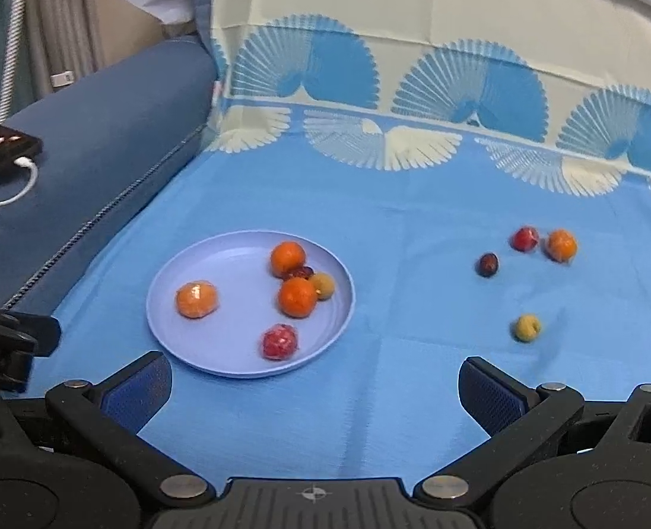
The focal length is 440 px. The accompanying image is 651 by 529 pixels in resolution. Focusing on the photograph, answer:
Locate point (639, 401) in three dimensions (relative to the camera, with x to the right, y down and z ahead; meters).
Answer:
(0.067, 0.030, 0.074)

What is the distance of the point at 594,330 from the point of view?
392 mm

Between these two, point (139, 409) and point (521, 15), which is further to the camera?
point (521, 15)

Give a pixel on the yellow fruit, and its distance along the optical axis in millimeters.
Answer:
[527, 328], 383 millimeters

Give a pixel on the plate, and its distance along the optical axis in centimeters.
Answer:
(177, 331), 39.4 centimeters

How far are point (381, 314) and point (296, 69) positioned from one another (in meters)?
0.495

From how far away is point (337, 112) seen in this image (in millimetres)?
743

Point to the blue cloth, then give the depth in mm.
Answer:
(409, 420), 329 mm

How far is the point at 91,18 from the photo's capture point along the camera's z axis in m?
0.913

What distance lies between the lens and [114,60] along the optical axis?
1007 millimetres

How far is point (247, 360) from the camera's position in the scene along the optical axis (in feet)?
1.226

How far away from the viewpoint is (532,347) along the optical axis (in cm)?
38.2

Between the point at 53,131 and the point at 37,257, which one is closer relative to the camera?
the point at 37,257

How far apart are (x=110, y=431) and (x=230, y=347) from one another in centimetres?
32.1

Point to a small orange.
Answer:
(561,245)

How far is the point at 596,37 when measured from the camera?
0.578 m

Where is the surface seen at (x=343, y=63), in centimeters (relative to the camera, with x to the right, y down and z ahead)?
(3.2, -34.1, 70.1)

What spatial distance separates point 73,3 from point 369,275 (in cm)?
100.7

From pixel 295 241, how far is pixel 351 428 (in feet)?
0.734

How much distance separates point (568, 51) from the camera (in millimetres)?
605

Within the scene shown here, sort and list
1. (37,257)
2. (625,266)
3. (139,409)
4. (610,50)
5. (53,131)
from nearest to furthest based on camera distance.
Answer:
1. (139,409)
2. (37,257)
3. (53,131)
4. (625,266)
5. (610,50)
